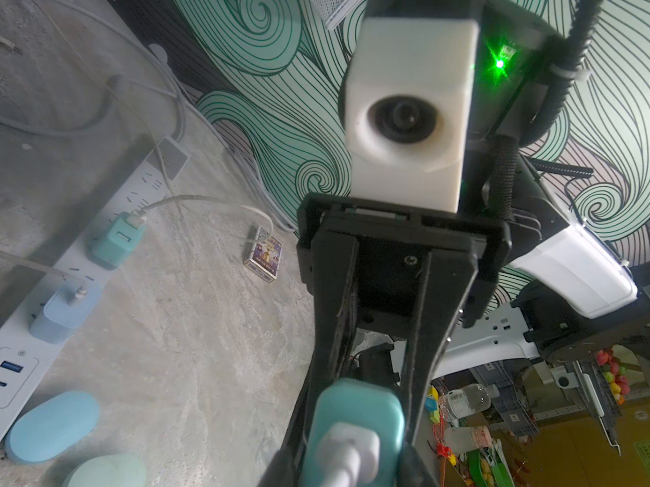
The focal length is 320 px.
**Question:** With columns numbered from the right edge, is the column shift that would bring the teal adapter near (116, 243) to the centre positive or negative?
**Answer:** negative

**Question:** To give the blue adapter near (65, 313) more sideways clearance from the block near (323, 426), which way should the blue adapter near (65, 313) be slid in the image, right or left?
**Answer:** left

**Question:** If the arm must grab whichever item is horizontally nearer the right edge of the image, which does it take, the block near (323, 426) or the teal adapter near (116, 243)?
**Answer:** the block

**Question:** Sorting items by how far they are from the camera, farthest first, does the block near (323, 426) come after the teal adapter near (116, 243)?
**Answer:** yes

